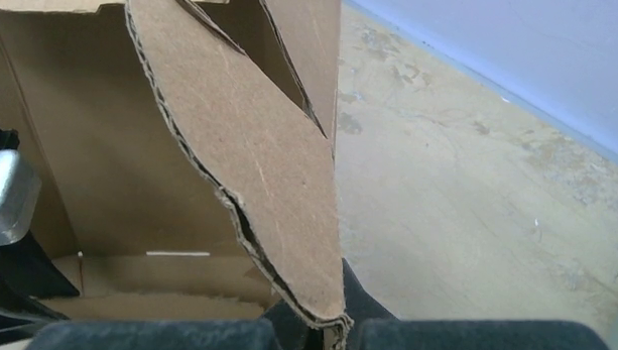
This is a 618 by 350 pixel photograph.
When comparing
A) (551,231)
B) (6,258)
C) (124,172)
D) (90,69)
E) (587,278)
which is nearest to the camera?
(6,258)

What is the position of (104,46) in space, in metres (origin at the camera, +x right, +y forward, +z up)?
(-0.142, 0.311, 0.089)

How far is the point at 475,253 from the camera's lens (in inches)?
16.86

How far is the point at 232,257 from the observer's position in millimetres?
425

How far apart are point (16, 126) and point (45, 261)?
0.110 m

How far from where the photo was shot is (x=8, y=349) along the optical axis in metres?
0.376

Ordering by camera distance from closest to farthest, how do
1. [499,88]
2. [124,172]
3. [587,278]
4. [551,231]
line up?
[124,172] → [587,278] → [551,231] → [499,88]

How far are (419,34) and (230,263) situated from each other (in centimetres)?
43.4

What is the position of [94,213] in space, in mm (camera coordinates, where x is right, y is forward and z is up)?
(-192, 401, -34)

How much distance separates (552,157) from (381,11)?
335mm

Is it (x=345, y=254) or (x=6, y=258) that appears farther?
(x=345, y=254)

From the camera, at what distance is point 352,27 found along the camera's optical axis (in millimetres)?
643

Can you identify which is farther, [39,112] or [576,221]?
[576,221]

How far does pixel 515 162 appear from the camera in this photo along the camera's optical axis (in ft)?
1.632

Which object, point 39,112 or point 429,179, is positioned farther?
point 429,179

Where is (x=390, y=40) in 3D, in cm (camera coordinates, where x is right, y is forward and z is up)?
(11.9, 62.8, 19.4)

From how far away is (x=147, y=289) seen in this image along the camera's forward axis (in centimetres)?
40.5

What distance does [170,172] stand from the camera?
0.374 m

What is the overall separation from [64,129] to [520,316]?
422mm

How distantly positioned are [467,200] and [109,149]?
35.2 cm

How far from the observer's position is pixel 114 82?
0.327m

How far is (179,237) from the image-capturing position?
41.8 cm

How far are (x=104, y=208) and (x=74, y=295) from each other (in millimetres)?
81
